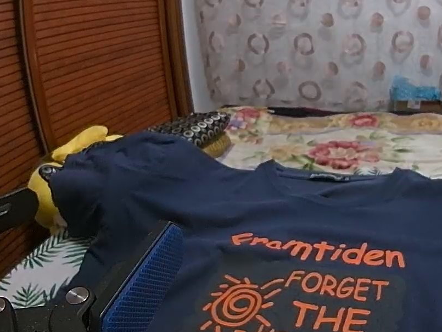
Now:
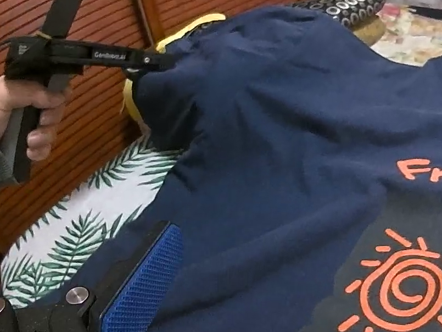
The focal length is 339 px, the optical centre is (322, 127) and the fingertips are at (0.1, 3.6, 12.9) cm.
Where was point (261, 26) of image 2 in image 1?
[138, 149]
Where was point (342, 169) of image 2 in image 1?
[194, 243]
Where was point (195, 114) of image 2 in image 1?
[99, 213]
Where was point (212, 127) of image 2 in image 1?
[111, 221]
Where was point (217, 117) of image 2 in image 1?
[113, 215]
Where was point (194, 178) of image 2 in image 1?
[102, 256]
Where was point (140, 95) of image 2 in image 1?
[58, 199]
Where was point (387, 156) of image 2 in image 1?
[224, 233]
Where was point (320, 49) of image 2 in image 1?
[178, 164]
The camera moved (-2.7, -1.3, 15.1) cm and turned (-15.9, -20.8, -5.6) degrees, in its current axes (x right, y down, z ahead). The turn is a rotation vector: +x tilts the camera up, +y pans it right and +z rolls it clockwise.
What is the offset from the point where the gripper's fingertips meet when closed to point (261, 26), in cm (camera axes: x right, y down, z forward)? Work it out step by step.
Match in image 1: (138, 149)
Lens distortion: too large to triangulate
Depth by eye ≈ 33.9 cm
Right of the camera ≈ -6.3 cm
Down from the camera ≈ -10.5 cm
Offset = (right, down, depth) − fingertips = (-6.3, -10.5, 33.9) − (0.1, 3.6, 12.9) = (-6.4, -14.1, 21.0) cm
Between the fingers? no
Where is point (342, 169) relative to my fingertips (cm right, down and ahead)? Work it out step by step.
Match in image 1: (194, 243)
Lens distortion: too large to triangulate
Depth by eye ≈ 24.8 cm
Right of the camera = (x − centre x) × depth / focal length = (342 − 322) × 24.8 / 339 = 1.5 cm
Down from the camera = (y − centre y) × depth / focal length = (169 − 127) × 24.8 / 339 = 3.1 cm
Offset = (right, down, depth) − fingertips = (1.5, 3.1, 24.8) − (0.1, 3.6, 12.9) = (1.4, -0.5, 11.9) cm
Between the fingers? no
